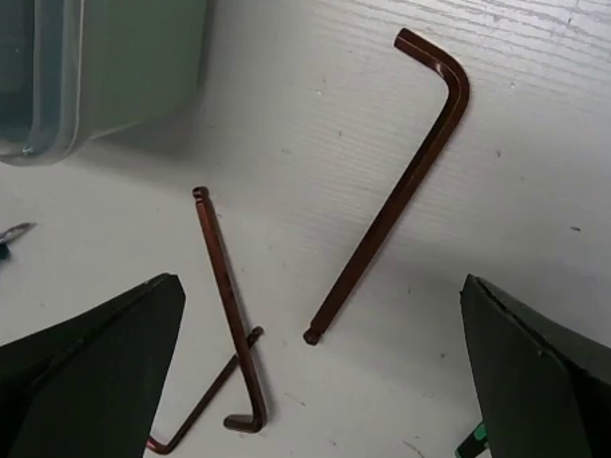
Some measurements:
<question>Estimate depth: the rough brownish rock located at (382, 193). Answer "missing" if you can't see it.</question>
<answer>missing</answer>
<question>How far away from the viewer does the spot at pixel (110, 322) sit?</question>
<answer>Estimated at 10.9 centimetres.</answer>
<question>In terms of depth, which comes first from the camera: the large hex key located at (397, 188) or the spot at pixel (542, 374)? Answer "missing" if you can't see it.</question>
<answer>The spot at pixel (542, 374) is closer.</answer>
